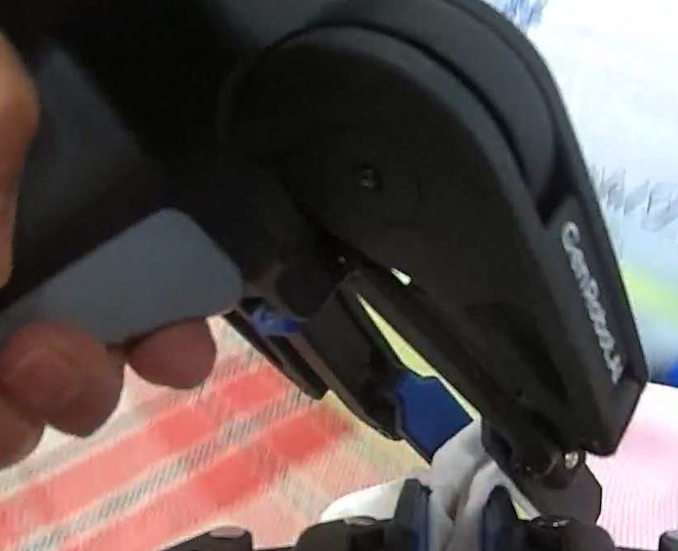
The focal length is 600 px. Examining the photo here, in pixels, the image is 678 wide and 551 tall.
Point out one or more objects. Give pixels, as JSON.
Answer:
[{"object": "pink cuff", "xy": [669, 463]}]

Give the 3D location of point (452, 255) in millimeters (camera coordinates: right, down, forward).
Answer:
(18, -3, 94)

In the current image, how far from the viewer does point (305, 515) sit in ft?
0.956

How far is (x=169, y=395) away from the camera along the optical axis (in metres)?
0.360

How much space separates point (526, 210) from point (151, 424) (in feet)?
1.009

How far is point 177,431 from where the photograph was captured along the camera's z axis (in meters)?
0.336

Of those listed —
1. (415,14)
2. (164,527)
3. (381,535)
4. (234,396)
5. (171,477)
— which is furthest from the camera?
(234,396)

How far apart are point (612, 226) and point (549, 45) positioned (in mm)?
126

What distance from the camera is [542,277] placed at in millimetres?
86

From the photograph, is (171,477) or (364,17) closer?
(364,17)

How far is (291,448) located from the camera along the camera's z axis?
1.081 feet

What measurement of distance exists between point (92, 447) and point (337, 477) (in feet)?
0.473

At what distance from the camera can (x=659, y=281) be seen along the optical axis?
1.117 feet

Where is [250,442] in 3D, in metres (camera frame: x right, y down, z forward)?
(-0.051, 0.092, 0.332)

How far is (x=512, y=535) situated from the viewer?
0.094 metres

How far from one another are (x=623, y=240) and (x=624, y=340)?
0.287 metres

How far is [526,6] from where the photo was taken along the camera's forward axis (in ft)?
1.198

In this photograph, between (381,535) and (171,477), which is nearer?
(381,535)
